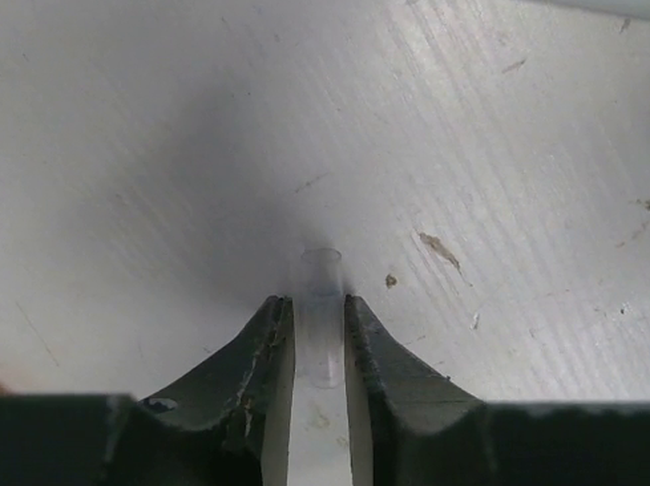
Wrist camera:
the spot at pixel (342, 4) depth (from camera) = 123 millimeters
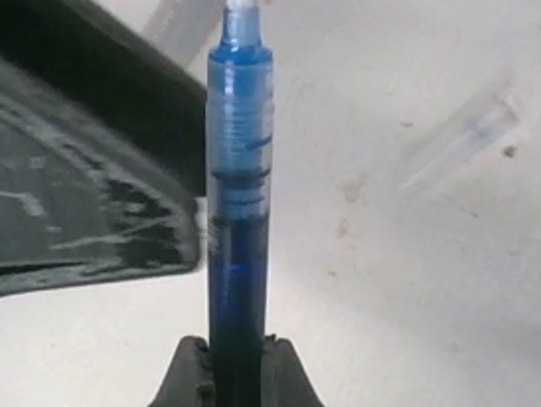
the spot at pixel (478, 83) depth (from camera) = 238 millimeters
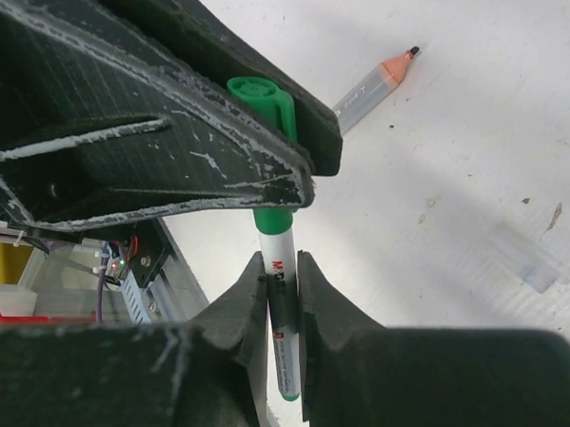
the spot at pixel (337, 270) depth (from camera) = 278 millimeters
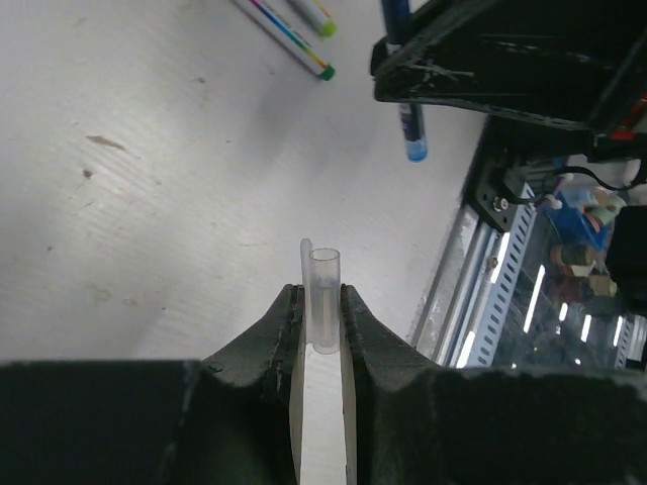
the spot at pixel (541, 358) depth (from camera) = 432 millimeters
